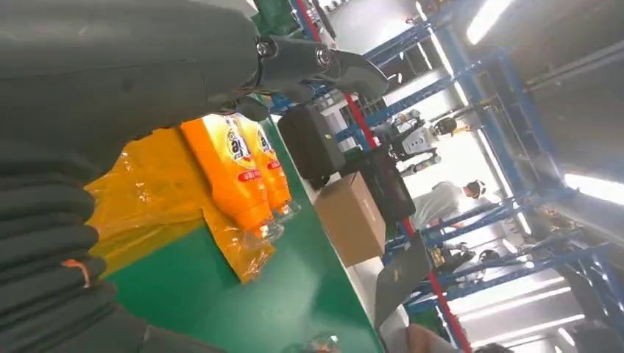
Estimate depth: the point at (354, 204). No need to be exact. It's about 92 centimetres away.
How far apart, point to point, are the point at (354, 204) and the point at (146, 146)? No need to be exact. The distance is about 62 centimetres.
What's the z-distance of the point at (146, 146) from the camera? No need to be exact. 40 centimetres, roughly.
